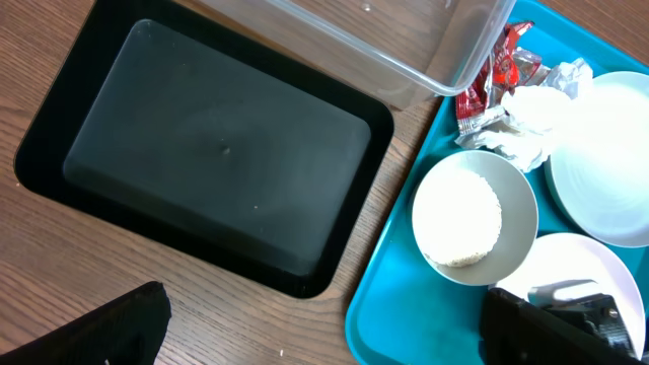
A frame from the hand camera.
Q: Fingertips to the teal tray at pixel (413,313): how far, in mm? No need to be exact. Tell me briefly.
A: 269 millimetres, roughly.
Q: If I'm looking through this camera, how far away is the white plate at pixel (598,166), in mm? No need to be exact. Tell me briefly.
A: Roughly 360 millimetres.
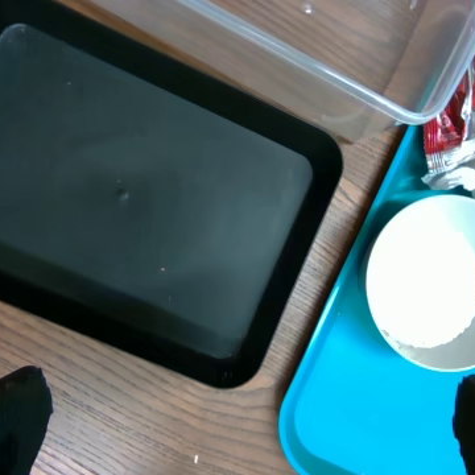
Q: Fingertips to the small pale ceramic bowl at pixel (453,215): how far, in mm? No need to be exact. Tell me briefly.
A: 273 millimetres, roughly.
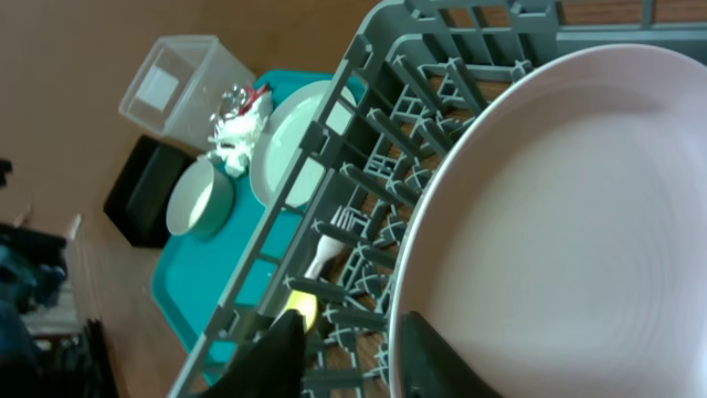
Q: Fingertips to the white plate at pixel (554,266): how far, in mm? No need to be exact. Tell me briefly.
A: 91 millimetres, roughly.
